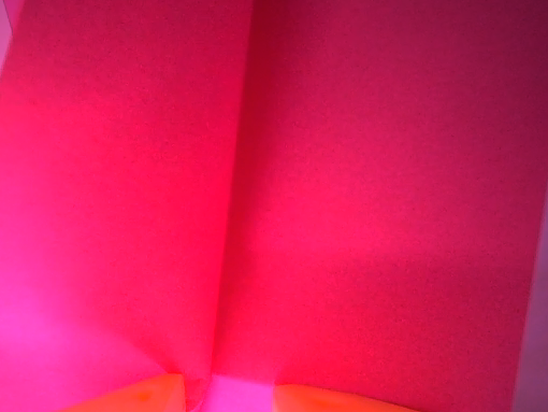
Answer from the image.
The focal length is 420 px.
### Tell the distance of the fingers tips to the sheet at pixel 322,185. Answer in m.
0.05 m

